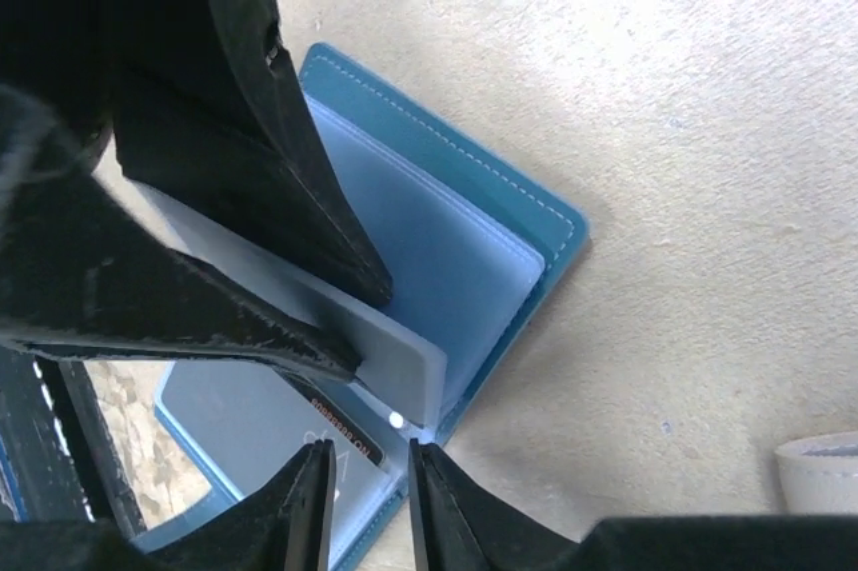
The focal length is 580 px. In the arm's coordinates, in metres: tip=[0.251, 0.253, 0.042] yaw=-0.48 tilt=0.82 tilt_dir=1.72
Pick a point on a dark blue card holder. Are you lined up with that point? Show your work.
Dark blue card holder: pixel (479, 239)
Where the gripper would land, going straight down: (431, 435)
Error right in the picture ≈ 0.020 m
Error up in the picture ≈ 0.058 m
Picture right, in the arm's axes = (cos(yaw), sin(yaw)) = (cos(-0.48), sin(-0.48)) = (0.887, -0.462)
Picture up, in the arm's axes = (-sin(yaw), cos(yaw)) = (0.462, 0.887)
Move = error right × picture right + error up × picture up = 0.020 × (0.887, -0.462) + 0.058 × (0.462, 0.887) = (0.045, 0.042) m
Goal = tip + move = (0.251, 0.253) + (0.045, 0.042) = (0.296, 0.295) m
Length of the move = √(0.045² + 0.042²) = 0.062 m
Lined up (within 0.02 m)? 0.062 ≥ 0.02, so no
